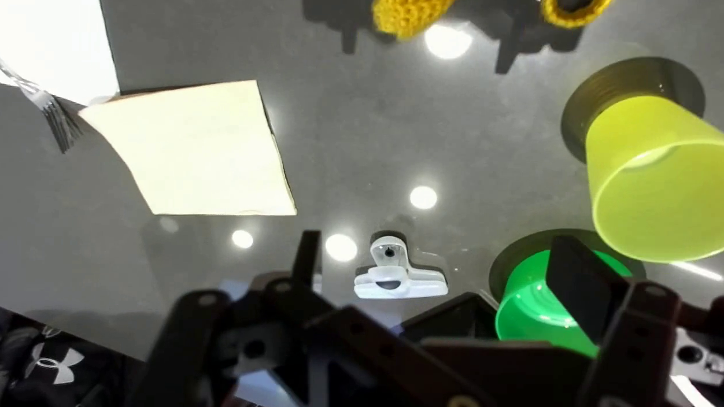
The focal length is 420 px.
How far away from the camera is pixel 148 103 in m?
0.36

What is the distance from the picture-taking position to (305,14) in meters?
0.29

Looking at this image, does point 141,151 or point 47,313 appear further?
point 47,313

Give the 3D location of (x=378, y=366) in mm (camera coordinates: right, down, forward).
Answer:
(3, 31, 80)

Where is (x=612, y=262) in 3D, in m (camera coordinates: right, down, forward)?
(0.193, 0.045, 0.328)

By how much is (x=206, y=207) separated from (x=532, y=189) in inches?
11.68

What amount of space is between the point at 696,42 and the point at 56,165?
0.54m

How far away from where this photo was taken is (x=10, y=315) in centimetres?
71.3

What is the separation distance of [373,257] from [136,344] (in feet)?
1.46

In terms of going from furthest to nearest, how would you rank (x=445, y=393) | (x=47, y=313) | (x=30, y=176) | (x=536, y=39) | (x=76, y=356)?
1. (x=76, y=356)
2. (x=47, y=313)
3. (x=30, y=176)
4. (x=536, y=39)
5. (x=445, y=393)

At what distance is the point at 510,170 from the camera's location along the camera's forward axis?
31.4 centimetres

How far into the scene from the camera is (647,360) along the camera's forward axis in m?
0.08

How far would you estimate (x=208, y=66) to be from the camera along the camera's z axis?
12.90 inches

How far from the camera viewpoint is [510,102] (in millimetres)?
286

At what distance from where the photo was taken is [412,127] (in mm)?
314

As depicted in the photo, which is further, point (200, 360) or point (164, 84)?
point (164, 84)

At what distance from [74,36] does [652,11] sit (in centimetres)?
40.6
